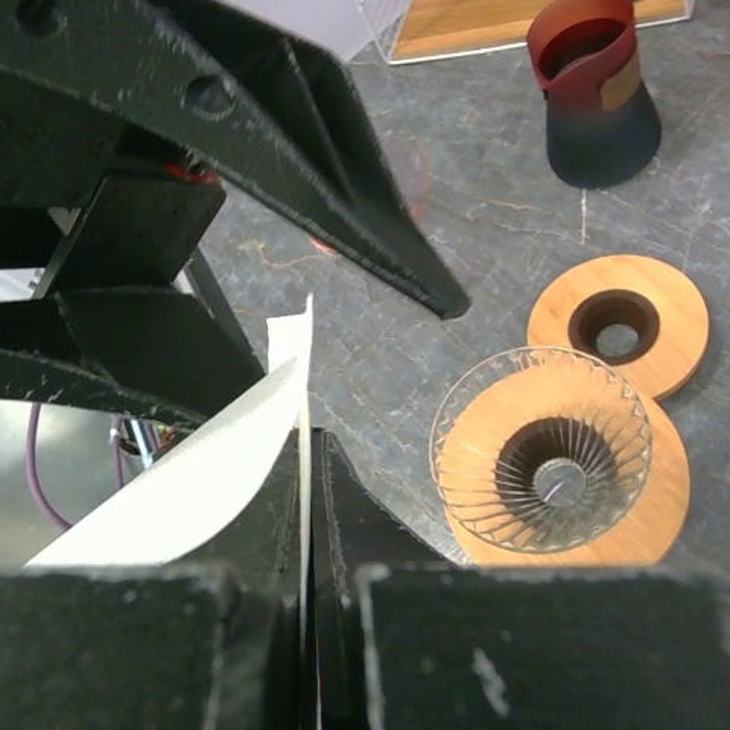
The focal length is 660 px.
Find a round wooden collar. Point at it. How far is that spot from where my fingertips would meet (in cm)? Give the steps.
Where the fingertips would meet: at (310, 444), depth ≈ 14.9 cm
Round wooden collar: at (619, 289), depth ≈ 47.6 cm
Ahead = object depth - fingertip depth = 47.6 - 14.9 = 32.7 cm
Right of the fingertips ≈ 22.1 cm
Down from the fingertips ≈ -7.4 cm
Straight-line distance = sqrt(ahead^2 + right^2 + down^2) = sqrt(32.7^2 + 22.1^2 + (-7.4)^2) = 40.2 cm
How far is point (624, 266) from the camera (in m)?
0.481
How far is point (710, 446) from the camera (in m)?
0.431
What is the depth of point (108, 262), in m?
0.188
